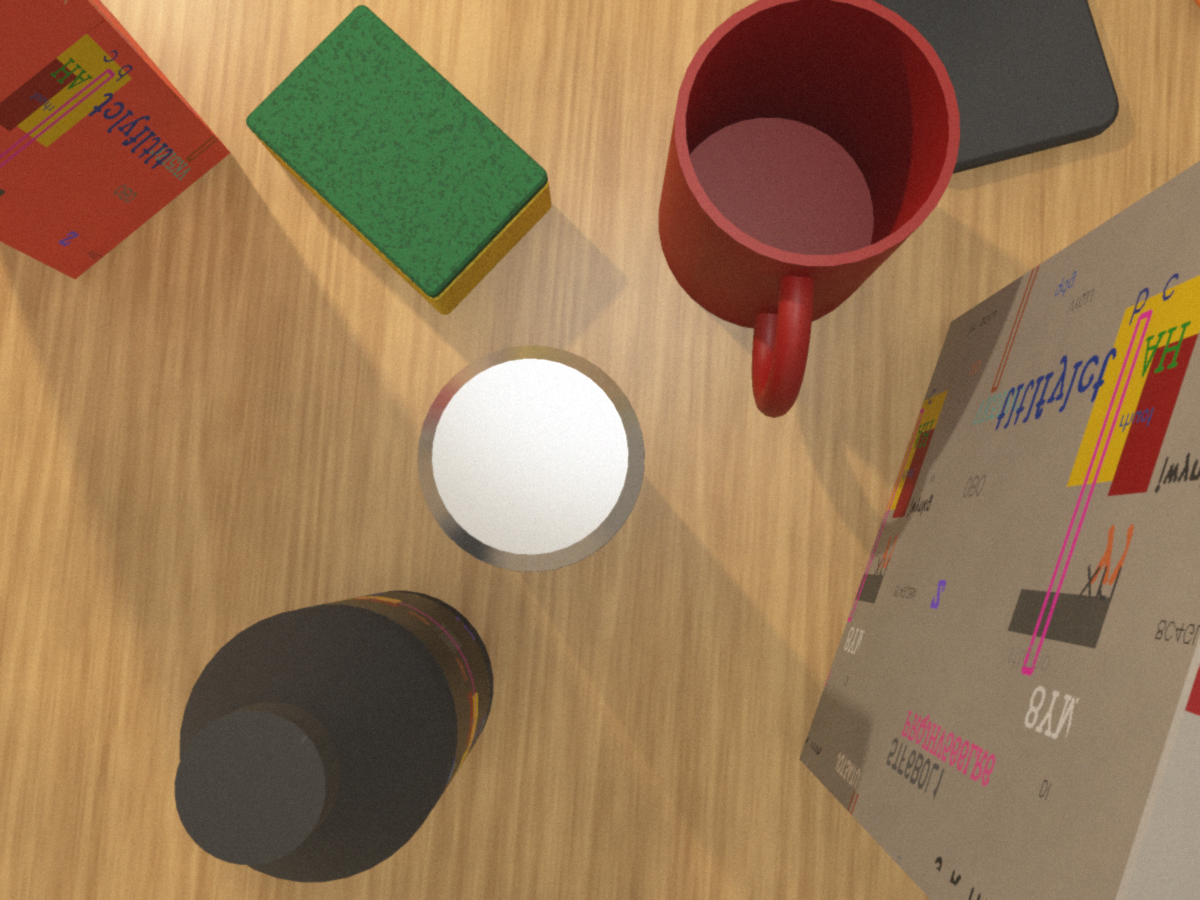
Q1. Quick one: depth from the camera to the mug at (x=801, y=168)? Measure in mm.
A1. Roughly 398 millimetres

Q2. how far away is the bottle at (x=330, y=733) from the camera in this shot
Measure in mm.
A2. Roughly 242 millimetres

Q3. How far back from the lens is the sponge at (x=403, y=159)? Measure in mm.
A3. Roughly 368 millimetres

